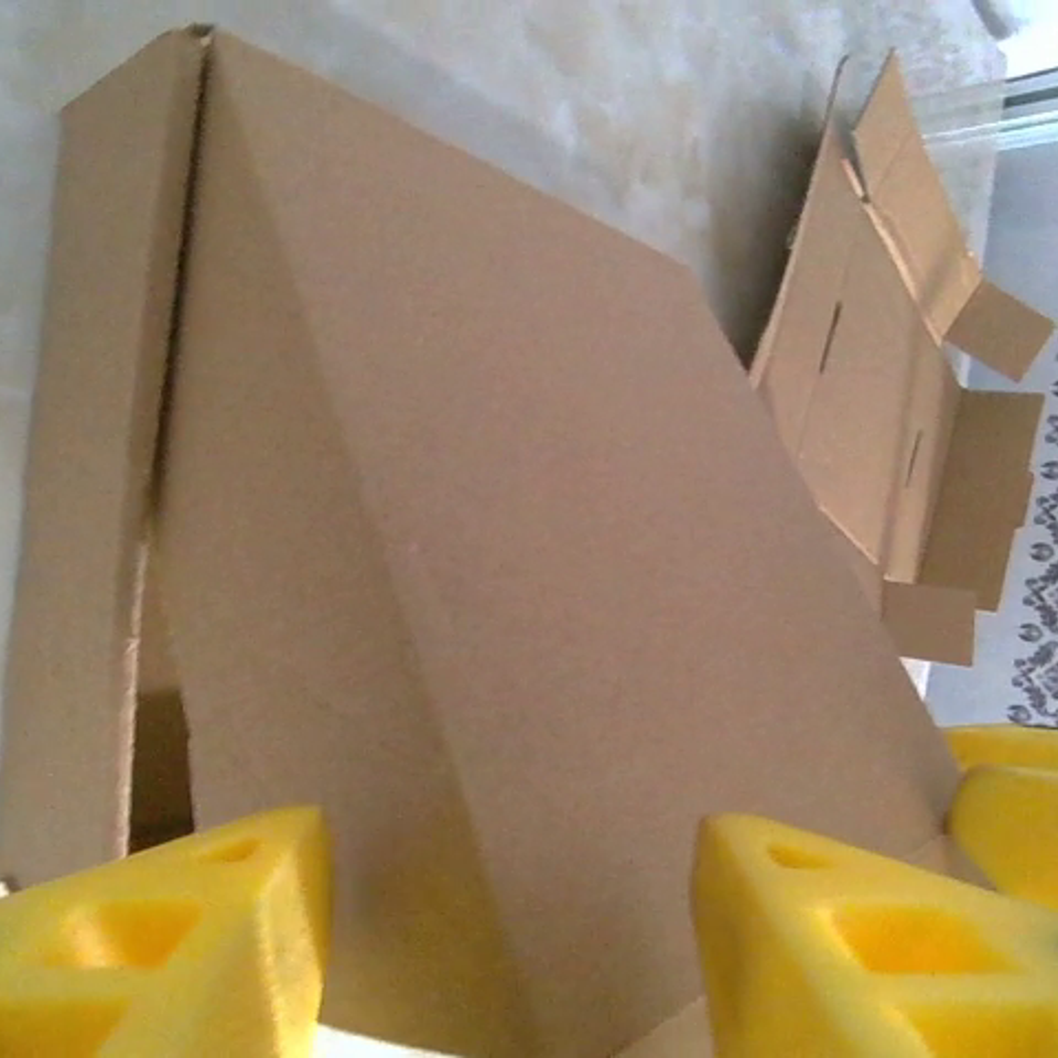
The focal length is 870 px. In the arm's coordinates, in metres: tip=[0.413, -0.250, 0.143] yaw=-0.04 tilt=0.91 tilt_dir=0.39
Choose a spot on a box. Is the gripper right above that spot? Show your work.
Box: pixel (477, 574)
Where the gripper would land: (505, 849)
Gap right in the image ≈ 0.014 m, ignoring height (the point only appears left of the landing spot because of the viewpoint)
Gap up in the image ≈ 0.027 m
Image right, in the arm's axes = (cos(yaw), sin(yaw)) = (cos(-0.04), sin(-0.04)) = (0.999, -0.040)
Image up, in the arm's axes = (-sin(yaw), cos(yaw)) = (0.040, 0.999)
Move = gap right × image right + gap up × image up = 0.014 × (0.999, -0.040) + 0.027 × (0.040, 0.999) = (0.015, 0.026) m
Target = tip + move = (0.413, -0.250) + (0.015, 0.026) = (0.428, -0.224) m
Distance to move = √(0.015² + 0.026²) = 0.030 m
Lined up (within 0.02 m)? 0.030 ≥ 0.02, so no
